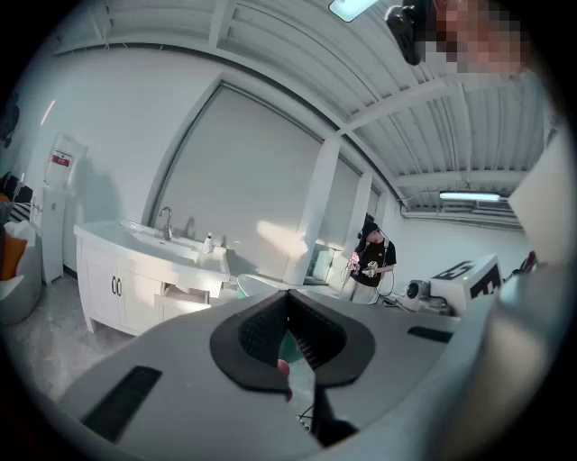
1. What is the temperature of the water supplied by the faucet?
The photo cannot show that.
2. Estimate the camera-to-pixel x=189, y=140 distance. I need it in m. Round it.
1.0m
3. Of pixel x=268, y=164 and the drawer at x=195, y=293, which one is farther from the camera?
Pixel x=268, y=164
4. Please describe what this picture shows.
A wide-angle view past a dark gripper shows a bright room with a white sink cabinet, covered windows, a metal-beamed ceiling and a person in a dark shirt standing in the background.
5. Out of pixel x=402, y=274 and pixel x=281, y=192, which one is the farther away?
Pixel x=402, y=274
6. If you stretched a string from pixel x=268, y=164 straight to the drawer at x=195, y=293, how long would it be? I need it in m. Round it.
1.4m
